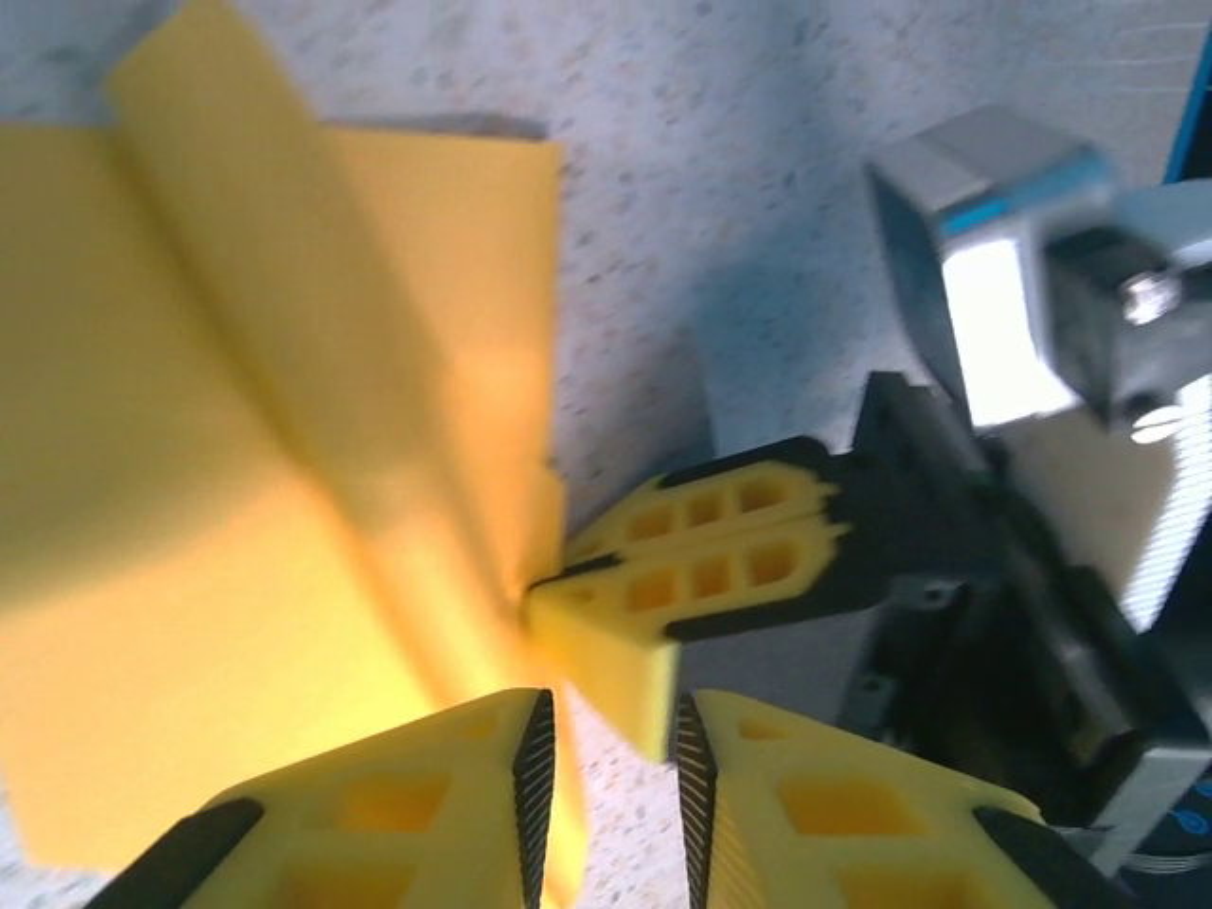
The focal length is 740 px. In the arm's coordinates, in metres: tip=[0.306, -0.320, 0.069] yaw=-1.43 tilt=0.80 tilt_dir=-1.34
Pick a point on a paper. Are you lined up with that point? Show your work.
Paper: at (285, 474)
Spot straight below the gripper: (416, 580)
Gap right in the picture ≈ -0.014 m
Gap up in the picture ≈ 0.021 m
Picture right, in the arm's axes = (cos(yaw), sin(yaw)) = (cos(-1.43), sin(-1.43)) = (0.140, -0.990)
Picture up, in the arm's axes = (-sin(yaw), cos(yaw)) = (0.990, 0.140)
Move = gap right × picture right + gap up × picture up = -0.014 × (0.140, -0.990) + 0.021 × (0.990, 0.140) = (0.019, 0.017) m
Goal = tip + move = (0.306, -0.320) + (0.019, 0.017) = (0.325, -0.303) m
Length of the move = √(0.019² + 0.017²) = 0.025 m
Lined up (within 0.02 m)? 0.025 ≥ 0.02, so no
